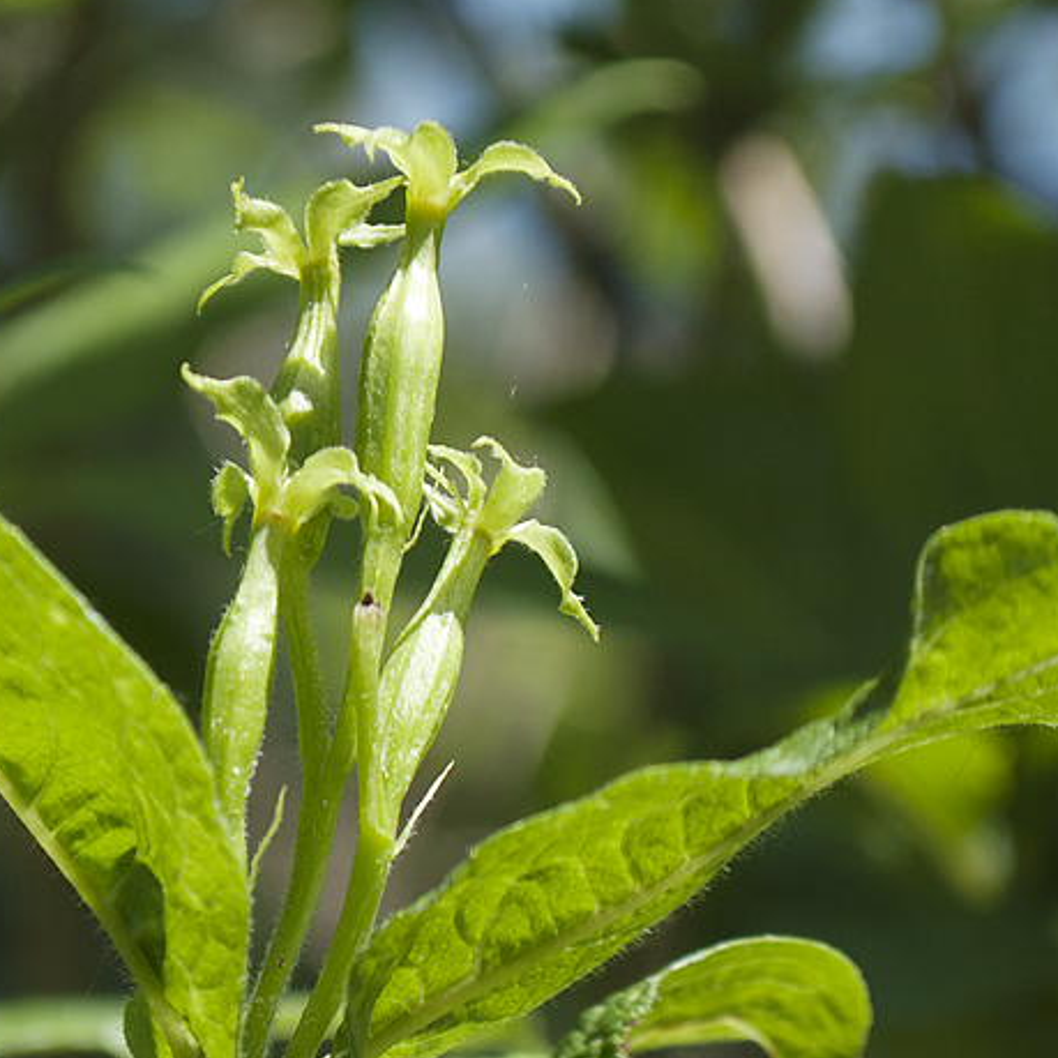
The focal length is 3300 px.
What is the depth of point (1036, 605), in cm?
15.6
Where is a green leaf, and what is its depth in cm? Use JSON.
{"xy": [706, 817], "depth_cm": 16.1}
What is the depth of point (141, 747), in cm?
15.9
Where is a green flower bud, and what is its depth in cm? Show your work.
Location: (418, 316)
Edge pixels: (374, 588), (446, 134)
Apparent size = sqrt((446 - 374)**2 + (588 - 134)**2) = 460 px
Actual size ~ 2.4 cm
Distance = focal length * actual size / apparent size = 3300 * 2.4 / 460 = 17.2 cm
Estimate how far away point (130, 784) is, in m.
0.16
